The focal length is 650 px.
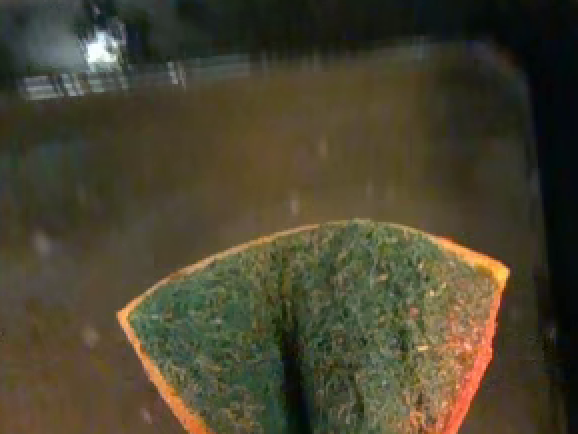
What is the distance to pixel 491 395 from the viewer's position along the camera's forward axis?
0.163m

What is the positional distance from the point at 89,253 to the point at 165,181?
0.097 ft

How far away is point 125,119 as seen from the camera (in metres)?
0.195

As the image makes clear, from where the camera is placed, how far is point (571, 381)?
0.504ft

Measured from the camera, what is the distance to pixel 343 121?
0.604ft

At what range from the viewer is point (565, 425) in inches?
6.21

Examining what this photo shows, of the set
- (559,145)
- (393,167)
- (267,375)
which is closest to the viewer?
(267,375)

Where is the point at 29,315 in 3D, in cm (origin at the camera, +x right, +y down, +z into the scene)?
(-7.3, 2.8, 18.9)

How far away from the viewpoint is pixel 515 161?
6.84 inches

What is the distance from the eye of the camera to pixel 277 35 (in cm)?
17.8

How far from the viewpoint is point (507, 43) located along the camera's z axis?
177mm

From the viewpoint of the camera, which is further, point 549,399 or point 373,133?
point 373,133

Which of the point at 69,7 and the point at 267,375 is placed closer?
the point at 267,375

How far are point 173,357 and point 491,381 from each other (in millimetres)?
102

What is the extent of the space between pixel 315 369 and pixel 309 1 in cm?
10.8

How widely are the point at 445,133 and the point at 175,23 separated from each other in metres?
0.076

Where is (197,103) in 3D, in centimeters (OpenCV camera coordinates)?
(-2.6, -3.2, 19.2)

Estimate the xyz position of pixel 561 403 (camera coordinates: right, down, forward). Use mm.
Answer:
(71, 48, 159)

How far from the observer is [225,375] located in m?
0.088

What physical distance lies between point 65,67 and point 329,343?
13.8cm

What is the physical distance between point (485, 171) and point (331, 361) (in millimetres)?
107

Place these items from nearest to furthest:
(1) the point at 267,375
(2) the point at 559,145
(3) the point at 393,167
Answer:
(1) the point at 267,375
(2) the point at 559,145
(3) the point at 393,167

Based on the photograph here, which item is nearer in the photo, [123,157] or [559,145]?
[559,145]
